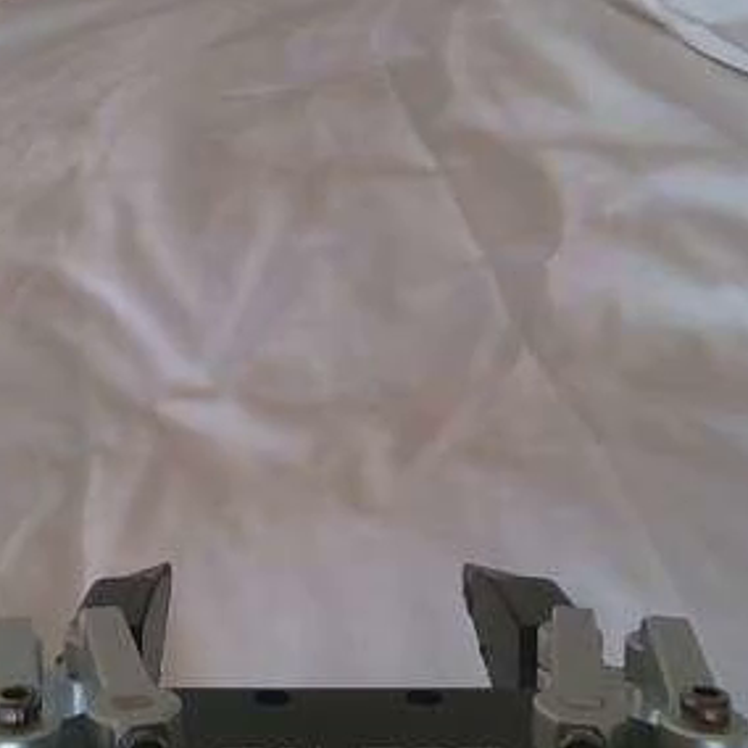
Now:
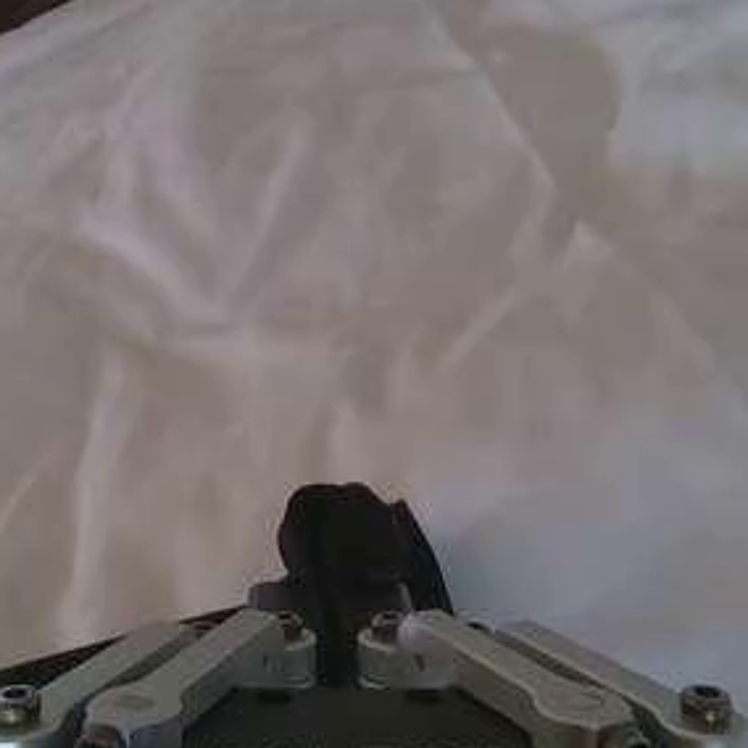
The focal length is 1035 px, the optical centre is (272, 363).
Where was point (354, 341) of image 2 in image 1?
[332, 432]
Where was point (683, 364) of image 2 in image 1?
[608, 506]
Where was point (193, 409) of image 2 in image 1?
[187, 476]
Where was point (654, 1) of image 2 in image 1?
[597, 137]
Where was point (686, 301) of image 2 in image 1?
[612, 446]
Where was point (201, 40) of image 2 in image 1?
[174, 80]
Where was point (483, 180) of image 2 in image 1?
[444, 289]
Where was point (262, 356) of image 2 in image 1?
[248, 433]
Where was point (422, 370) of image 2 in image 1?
[394, 473]
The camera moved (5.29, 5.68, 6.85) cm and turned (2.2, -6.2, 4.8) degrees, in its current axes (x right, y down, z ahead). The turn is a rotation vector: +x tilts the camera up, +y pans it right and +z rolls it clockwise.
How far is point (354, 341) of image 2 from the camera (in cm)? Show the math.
Same point in image 1: (332, 432)
Lens distortion: small
With the camera's turn undone = (332, 432) rotated by (-2.2, 6.2, -4.8) degrees = (453, 463)
Shift in y = 463 - 341 = 122 px
Pixels from centre = 463 - 363 = 100 px
Depth = (focal length * move down - pixels from centre * move ahead) / shift = (1035 * 5.68 - 100 * 6.85) / 122 = (5878.8 - 685) / 122 = 5193.8 / 122 = 42.6 cm
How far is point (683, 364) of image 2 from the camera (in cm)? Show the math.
Same point in image 1: (608, 506)
Lens distortion: small
With the camera's turn undone = (608, 506) rotated by (-2.2, 6.2, -4.8) degrees = (752, 519)
Shift in y = 519 - 364 = 155 px
Pixels from centre = 519 - 363 = 156 px
Depth = (focal length * move down - pixels from centre * move ahead) / shift = (1035 * 5.68 - 156 * 6.85) / 155 = (5878.8 - 1068.6) / 155 = 4810.2 / 155 = 31.0 cm
